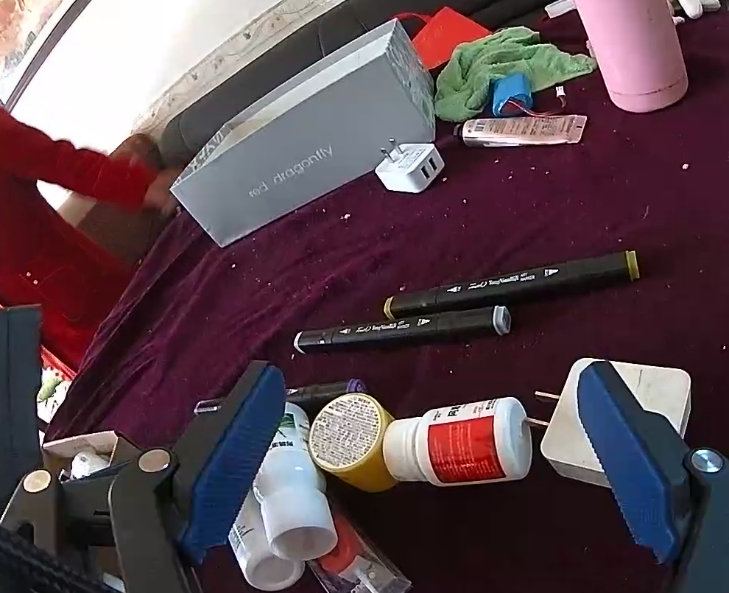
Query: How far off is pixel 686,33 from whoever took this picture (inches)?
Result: Pixel 686,33 sits about 11 inches away.
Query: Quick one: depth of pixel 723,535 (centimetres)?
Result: 5 centimetres, roughly.
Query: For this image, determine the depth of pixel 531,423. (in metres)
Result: 0.17 metres or so.
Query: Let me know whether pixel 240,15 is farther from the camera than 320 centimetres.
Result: nope
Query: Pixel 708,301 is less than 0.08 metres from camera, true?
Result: nope
